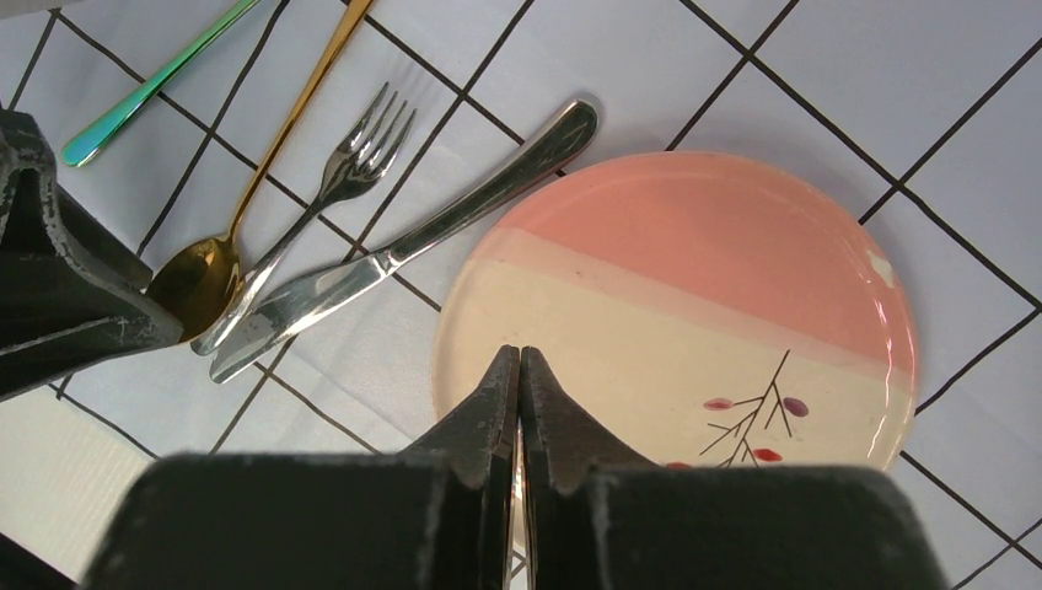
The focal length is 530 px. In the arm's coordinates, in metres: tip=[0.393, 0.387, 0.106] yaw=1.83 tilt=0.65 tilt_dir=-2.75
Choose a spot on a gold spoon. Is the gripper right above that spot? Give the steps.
Gold spoon: pixel (193, 288)
Where the gripper would land: (540, 285)
Offset right in the picture ≈ -0.164 m
Offset up in the picture ≈ -0.005 m
Picture right, in the arm's axes = (cos(yaw), sin(yaw)) = (cos(1.83), sin(1.83)) = (-0.256, 0.967)
Picture up, in the arm's axes = (-sin(yaw), cos(yaw)) = (-0.967, -0.256)
Move = offset right * picture right + offset up * picture up = -0.164 * (-0.256, 0.967) + (-0.005) * (-0.967, -0.256) = (0.047, -0.157) m
Target = tip + move = (0.393, 0.387) + (0.047, -0.157) = (0.440, 0.230) m
Length of the move = sqrt(0.047^2 + (-0.157)^2) = 0.164 m
Lined up (within 0.02 m)? 0.164 >= 0.02, so no
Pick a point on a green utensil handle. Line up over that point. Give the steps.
Green utensil handle: pixel (96, 135)
Where the gripper would land: (540, 285)
Offset right in the picture ≈ -0.205 m
Offset up in the picture ≈ 0.064 m
Picture right, in the arm's axes = (cos(yaw), sin(yaw)) = (cos(1.83), sin(1.83)) = (-0.256, 0.967)
Picture up, in the arm's axes = (-sin(yaw), cos(yaw)) = (-0.967, -0.256)
Move = offset right * picture right + offset up * picture up = -0.205 * (-0.256, 0.967) + 0.064 * (-0.967, -0.256) = (-0.009, -0.215) m
Target = tip + move = (0.393, 0.387) + (-0.009, -0.215) = (0.384, 0.172) m
Length of the move = sqrt((-0.009)^2 + (-0.215)^2) = 0.215 m
Lined up to begin with (within 0.02 m)? 0.215 >= 0.02, so no
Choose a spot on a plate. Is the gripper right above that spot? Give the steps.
Plate: pixel (696, 285)
Where the gripper would land: (540, 285)
Offset right in the picture ≈ 0.066 m
Offset up in the picture ≈ 0.001 m
Picture right, in the arm's axes = (cos(yaw), sin(yaw)) = (cos(1.83), sin(1.83)) = (-0.256, 0.967)
Picture up, in the arm's axes = (-sin(yaw), cos(yaw)) = (-0.967, -0.256)
Move = offset right * picture right + offset up * picture up = 0.066 * (-0.256, 0.967) + 0.001 * (-0.967, -0.256) = (-0.018, 0.064) m
Target = tip + move = (0.393, 0.387) + (-0.018, 0.064) = (0.375, 0.451) m
Length of the move = sqrt((-0.018)^2 + 0.064^2) = 0.066 m
Lined up (within 0.02 m)? 0.066 >= 0.02, so no
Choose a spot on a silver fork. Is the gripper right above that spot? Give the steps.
Silver fork: pixel (359, 160)
Where the gripper would land: (540, 285)
Offset right in the picture ≈ -0.081 m
Offset up in the picture ≈ 0.053 m
Picture right, in the arm's axes = (cos(yaw), sin(yaw)) = (cos(1.83), sin(1.83)) = (-0.256, 0.967)
Picture up, in the arm's axes = (-sin(yaw), cos(yaw)) = (-0.967, -0.256)
Move = offset right * picture right + offset up * picture up = -0.081 * (-0.256, 0.967) + 0.053 * (-0.967, -0.256) = (-0.031, -0.092) m
Target = tip + move = (0.393, 0.387) + (-0.031, -0.092) = (0.362, 0.295) m
Length of the move = sqrt((-0.031)^2 + (-0.092)^2) = 0.097 m
Lined up (within 0.02 m)? 0.097 >= 0.02, so no
